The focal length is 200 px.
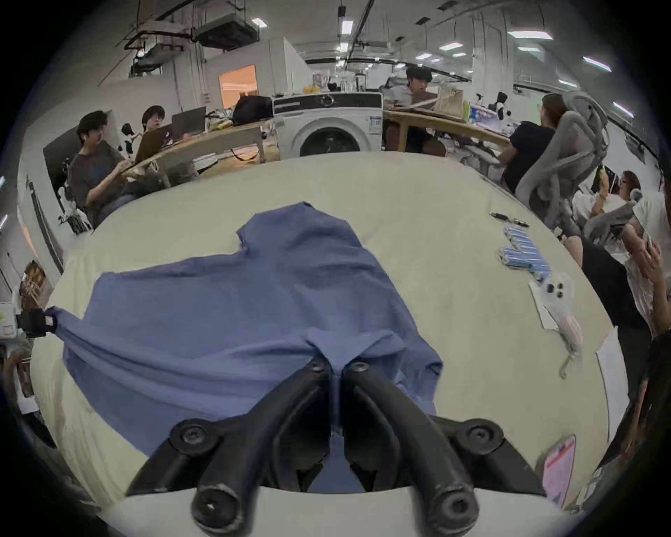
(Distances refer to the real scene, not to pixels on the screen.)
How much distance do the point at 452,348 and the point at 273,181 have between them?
0.569 m

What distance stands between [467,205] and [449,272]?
0.864 feet

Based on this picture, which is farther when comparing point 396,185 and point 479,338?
point 396,185

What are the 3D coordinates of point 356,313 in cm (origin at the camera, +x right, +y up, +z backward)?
(2.2, -4.7, -20.3)

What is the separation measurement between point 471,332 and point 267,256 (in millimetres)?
267

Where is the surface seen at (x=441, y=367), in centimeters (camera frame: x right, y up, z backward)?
(10.0, -9.4, -15.7)

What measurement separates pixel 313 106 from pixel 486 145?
3586 mm

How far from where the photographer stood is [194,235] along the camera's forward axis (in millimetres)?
346

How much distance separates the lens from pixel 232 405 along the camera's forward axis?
0.426 ft

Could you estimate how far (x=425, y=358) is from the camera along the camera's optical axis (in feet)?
0.520

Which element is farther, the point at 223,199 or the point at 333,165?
the point at 333,165

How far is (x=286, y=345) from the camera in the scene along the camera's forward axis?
160 millimetres

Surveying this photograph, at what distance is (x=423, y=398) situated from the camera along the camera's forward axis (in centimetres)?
14.4

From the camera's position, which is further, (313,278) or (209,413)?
(313,278)

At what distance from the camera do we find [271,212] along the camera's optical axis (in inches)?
10.74

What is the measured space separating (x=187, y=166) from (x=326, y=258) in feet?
5.644

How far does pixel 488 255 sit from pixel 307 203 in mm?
306

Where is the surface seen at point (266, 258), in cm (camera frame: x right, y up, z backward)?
(-8.9, 1.4, -24.8)

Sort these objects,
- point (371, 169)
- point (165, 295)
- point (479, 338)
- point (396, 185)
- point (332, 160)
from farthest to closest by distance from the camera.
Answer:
1. point (332, 160)
2. point (371, 169)
3. point (396, 185)
4. point (165, 295)
5. point (479, 338)

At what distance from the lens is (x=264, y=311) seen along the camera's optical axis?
21.4cm

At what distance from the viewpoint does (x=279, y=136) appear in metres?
0.908

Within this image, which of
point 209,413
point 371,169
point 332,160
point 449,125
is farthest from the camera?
point 449,125

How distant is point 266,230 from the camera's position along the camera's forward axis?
0.257 m
